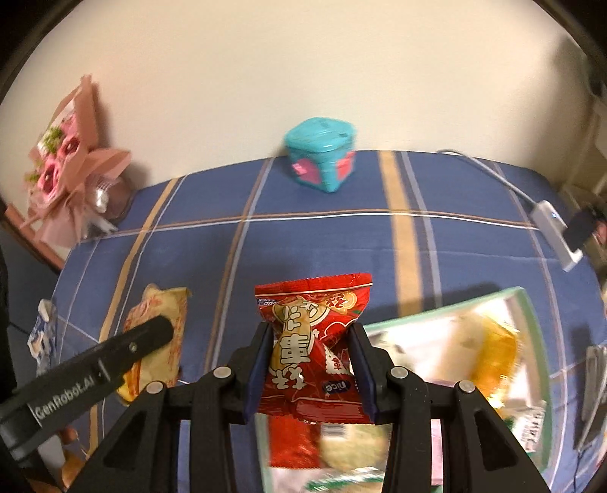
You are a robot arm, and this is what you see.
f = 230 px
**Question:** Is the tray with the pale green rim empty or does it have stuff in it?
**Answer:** It has stuff in it

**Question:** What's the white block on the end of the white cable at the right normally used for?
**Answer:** Plugging in electrical devices

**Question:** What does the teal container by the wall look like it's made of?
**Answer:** It looks like it's made of plastic.

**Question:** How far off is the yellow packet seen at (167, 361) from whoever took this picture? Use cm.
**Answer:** 11.6 centimetres.

